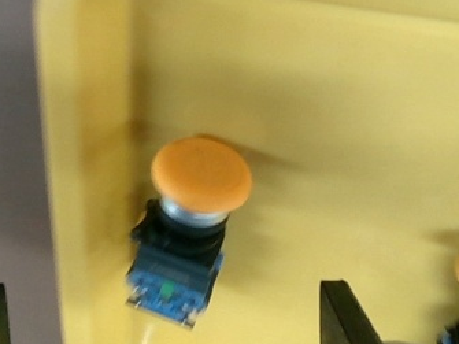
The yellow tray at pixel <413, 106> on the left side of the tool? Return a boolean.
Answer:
False
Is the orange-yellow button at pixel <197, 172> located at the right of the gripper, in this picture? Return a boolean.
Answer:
True
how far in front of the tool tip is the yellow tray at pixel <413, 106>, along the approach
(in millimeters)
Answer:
36 mm.
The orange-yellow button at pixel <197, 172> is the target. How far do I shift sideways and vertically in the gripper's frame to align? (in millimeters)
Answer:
Right 11 mm, up 25 mm.
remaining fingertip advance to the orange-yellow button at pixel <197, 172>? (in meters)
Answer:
0.051 m.
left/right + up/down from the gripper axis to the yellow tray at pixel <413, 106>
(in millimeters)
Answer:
Right 90 mm, up 53 mm.
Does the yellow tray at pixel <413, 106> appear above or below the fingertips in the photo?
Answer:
Above.
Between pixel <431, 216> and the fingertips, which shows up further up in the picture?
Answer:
Pixel <431, 216>.
